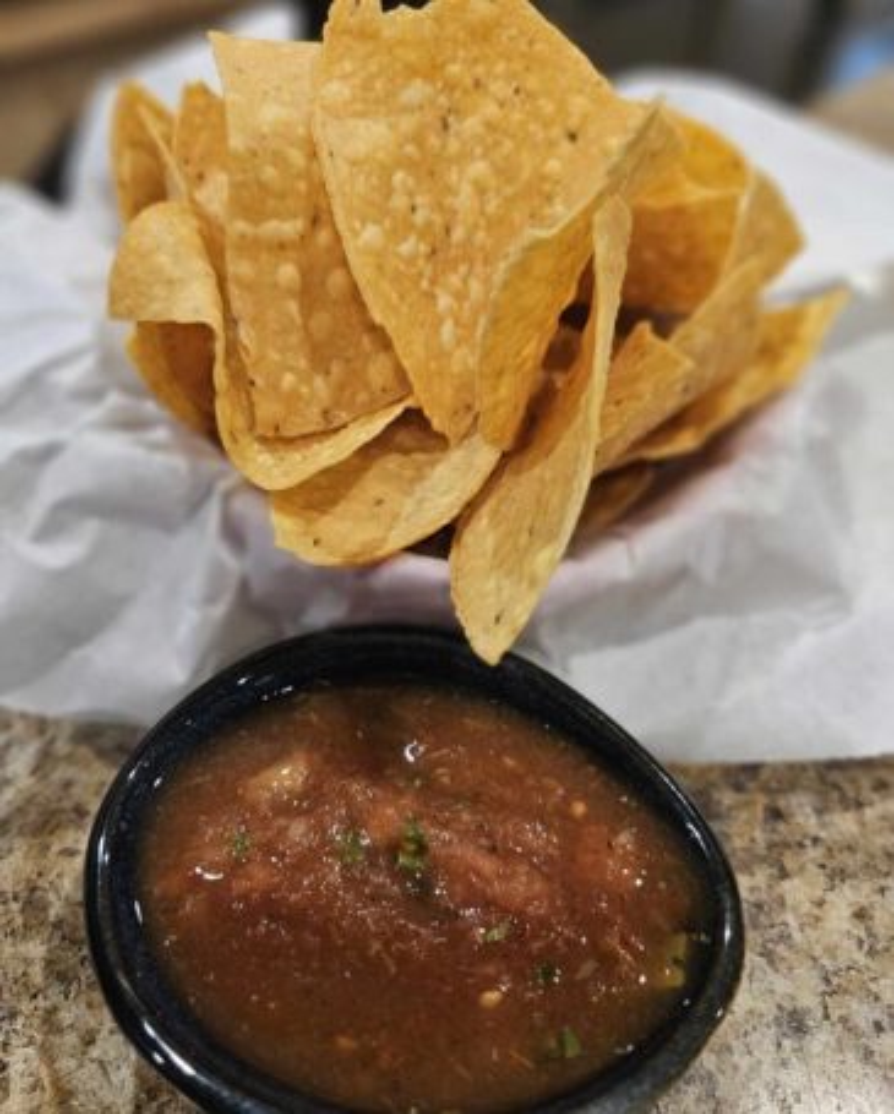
Say the depth of the golden fried chip at (540, 473).
36.6 cm.
